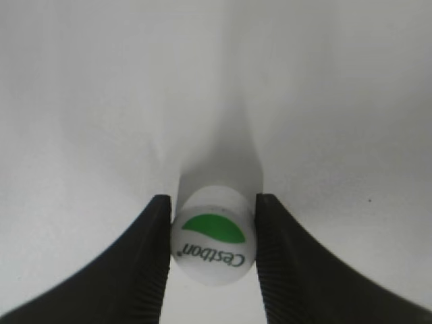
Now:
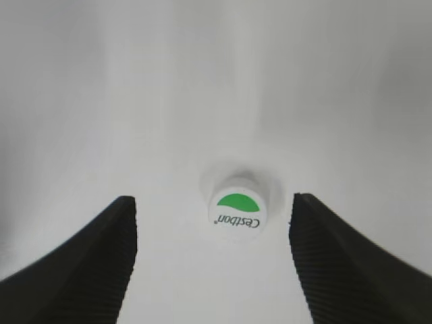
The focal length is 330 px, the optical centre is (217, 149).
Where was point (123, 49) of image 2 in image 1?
out of view
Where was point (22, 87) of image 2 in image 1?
out of view
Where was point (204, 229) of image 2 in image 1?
hidden
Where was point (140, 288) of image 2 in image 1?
out of view
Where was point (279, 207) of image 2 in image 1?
hidden
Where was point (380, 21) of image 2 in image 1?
out of view
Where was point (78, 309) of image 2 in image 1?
on the gripper
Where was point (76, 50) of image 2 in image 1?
out of view
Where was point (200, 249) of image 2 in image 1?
hidden
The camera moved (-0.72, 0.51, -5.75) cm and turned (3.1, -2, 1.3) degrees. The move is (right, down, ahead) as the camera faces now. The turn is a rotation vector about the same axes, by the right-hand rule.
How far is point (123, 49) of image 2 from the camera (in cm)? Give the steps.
Same point in image 1: out of view, so can't triangulate
Depth ≈ 16.0 cm
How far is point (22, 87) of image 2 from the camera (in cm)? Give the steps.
Same point in image 1: out of view, so can't triangulate
Depth ≈ 17.1 cm
